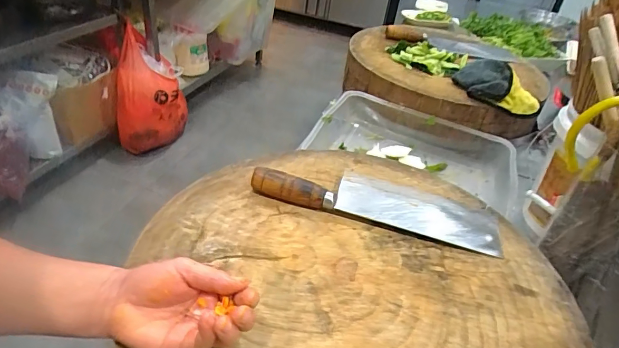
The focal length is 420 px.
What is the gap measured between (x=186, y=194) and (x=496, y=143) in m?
0.596

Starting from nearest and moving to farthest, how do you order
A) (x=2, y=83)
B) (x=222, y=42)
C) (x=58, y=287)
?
(x=58, y=287) < (x=2, y=83) < (x=222, y=42)

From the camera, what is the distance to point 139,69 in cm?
180.2

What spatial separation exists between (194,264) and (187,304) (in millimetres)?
34

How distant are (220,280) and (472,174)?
595mm

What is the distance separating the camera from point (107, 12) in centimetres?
172.3

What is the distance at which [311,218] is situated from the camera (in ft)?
1.668

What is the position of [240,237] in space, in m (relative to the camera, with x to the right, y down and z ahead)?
(-0.076, 0.070, 0.467)

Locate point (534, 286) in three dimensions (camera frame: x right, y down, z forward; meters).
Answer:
(0.243, 0.121, 0.456)

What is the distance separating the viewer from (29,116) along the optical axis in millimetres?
1531

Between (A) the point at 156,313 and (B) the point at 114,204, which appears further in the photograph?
(B) the point at 114,204

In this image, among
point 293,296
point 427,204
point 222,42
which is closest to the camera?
point 293,296

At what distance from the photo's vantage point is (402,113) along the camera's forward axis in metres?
0.850

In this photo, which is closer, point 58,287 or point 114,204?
point 58,287

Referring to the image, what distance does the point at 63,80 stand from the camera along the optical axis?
170.1 centimetres

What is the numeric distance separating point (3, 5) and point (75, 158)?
2.049ft

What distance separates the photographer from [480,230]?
1.685ft

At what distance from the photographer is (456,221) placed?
20.60 inches

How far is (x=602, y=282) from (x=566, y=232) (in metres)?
0.065

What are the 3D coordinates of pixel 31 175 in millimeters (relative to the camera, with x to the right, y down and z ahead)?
(-1041, 5, 1586)

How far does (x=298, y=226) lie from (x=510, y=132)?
576 mm

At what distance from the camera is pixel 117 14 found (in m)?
1.733

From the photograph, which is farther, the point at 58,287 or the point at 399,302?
the point at 399,302
